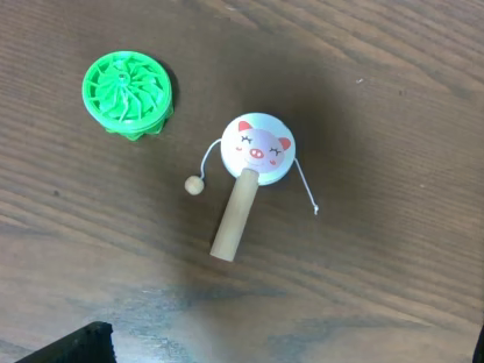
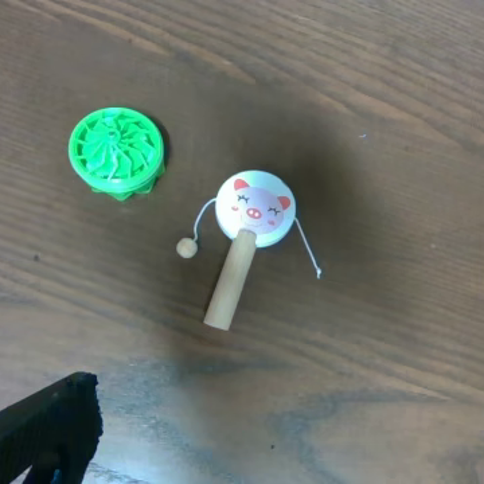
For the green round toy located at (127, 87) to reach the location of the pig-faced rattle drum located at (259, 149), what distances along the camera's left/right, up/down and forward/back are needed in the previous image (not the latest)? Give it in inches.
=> 3.0 inches right, 1.3 inches down and 1.0 inches forward
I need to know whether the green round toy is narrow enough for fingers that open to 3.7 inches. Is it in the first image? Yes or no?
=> Yes
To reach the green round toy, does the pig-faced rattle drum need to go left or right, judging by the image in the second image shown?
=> Left
